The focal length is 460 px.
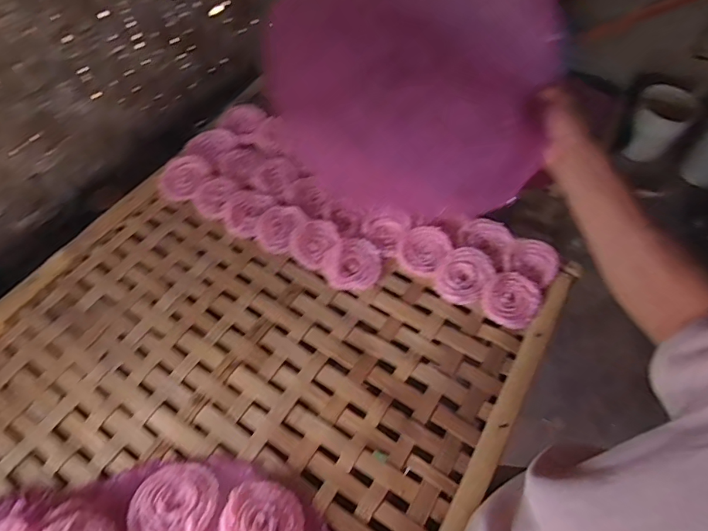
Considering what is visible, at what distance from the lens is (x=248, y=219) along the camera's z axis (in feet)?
2.122

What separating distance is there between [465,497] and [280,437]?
0.203 metres

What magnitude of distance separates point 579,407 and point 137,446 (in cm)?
120.0

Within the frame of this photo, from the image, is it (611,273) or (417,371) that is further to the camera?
(417,371)

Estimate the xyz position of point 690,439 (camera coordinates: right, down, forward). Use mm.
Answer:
(201, 104, 273)

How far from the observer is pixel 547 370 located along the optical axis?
4.363 ft

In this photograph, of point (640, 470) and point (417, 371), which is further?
point (417, 371)

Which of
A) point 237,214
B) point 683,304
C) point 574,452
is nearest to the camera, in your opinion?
point 683,304

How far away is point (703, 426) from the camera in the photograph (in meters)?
0.276

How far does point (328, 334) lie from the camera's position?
0.566 m

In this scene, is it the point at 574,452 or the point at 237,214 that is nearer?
the point at 574,452

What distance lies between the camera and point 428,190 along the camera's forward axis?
610 millimetres

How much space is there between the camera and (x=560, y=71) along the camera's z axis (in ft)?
1.778

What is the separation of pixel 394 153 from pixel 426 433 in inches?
13.49

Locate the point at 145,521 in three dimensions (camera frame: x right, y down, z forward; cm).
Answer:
(-20.1, 24.7, 44.0)

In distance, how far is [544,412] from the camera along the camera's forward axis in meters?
1.295

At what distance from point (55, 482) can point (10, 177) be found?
45.5 centimetres

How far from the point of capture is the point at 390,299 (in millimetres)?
588

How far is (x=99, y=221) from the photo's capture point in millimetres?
662

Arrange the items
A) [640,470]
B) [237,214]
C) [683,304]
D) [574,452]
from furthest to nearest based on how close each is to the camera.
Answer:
[237,214] → [574,452] → [683,304] → [640,470]

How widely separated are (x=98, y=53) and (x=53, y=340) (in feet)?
1.433

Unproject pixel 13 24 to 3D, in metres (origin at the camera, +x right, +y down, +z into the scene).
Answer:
(-0.434, -0.307, 0.582)

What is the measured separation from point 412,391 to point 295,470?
6.13 inches
